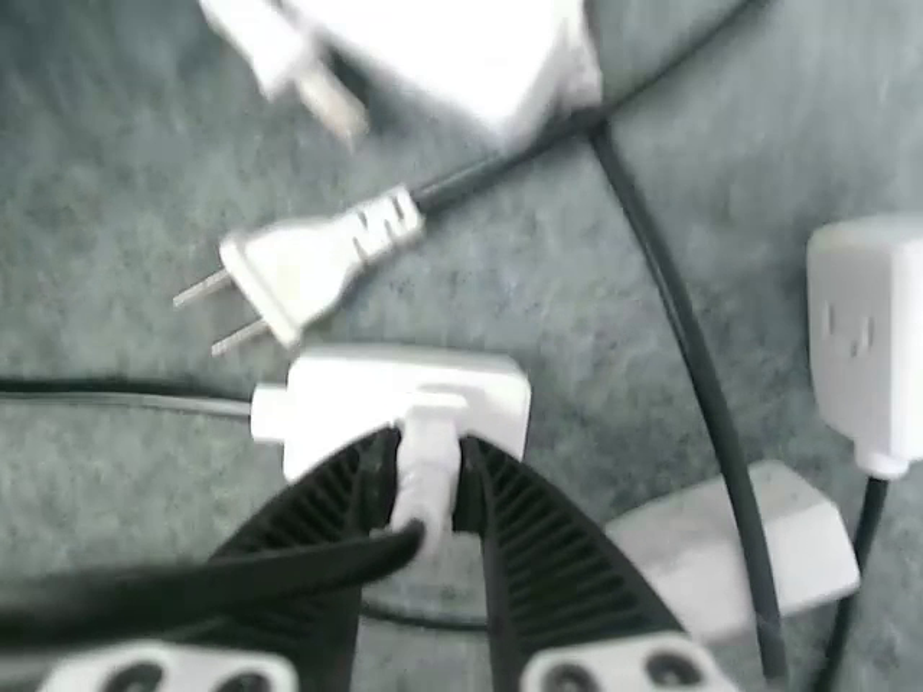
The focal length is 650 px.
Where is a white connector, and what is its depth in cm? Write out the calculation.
Pixel: (293, 267)
Opposite edges: (270, 226), (336, 303)
Size in the image = sqrt((336 - 270)^2 + (303 - 226)^2) = 101 px
Physical size: about 2.1 cm
Distance = focal length * physical size / size in the image = 650 * 2.1 / 101 = 13.5 cm
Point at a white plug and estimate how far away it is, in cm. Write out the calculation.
Pixel: (863, 260)
Opposite edges: (865, 219), (865, 470)
Size in the image = 470 - 219 = 251 px
Physical size: about 5.6 cm
Distance = focal length * physical size / size in the image = 650 * 5.6 / 251 = 14.5 cm
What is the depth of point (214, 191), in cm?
13.9
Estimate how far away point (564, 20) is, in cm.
11.0
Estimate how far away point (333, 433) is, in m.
0.14
